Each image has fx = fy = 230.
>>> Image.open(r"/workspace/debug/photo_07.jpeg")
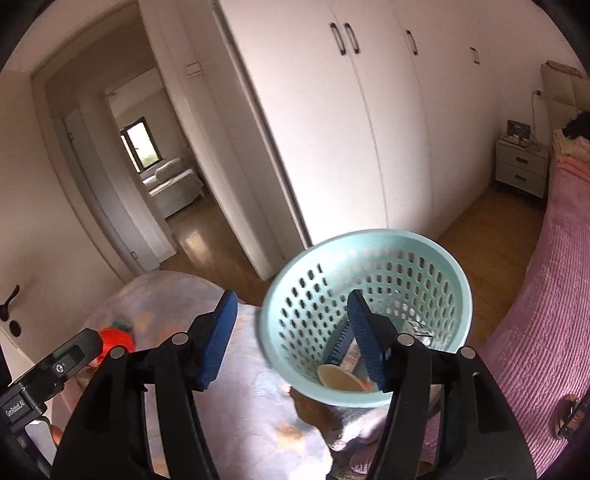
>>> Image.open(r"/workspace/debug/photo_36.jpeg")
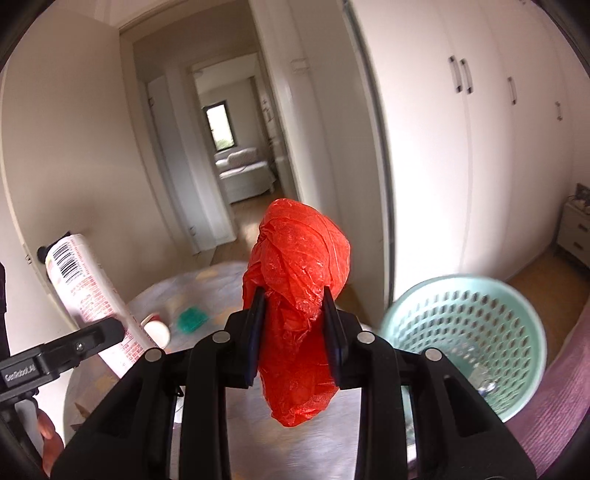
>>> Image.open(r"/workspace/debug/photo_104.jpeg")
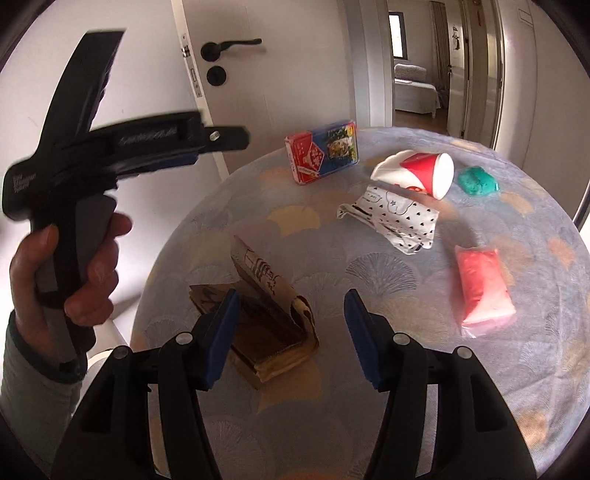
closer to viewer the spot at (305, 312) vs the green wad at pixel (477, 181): The spot at (305, 312).
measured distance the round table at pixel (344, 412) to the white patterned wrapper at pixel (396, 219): 16.8 cm.
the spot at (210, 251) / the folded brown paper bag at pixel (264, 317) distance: 10.5 cm.
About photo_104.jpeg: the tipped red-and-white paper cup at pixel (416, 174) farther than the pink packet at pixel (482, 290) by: 8.5 cm.
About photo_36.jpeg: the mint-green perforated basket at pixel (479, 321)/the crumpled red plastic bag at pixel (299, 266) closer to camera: The crumpled red plastic bag.
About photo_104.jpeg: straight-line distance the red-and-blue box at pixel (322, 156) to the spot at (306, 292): 16.6 cm.
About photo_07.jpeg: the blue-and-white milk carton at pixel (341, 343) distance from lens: 39.5 cm.
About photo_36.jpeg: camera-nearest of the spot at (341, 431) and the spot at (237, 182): The spot at (341, 431).
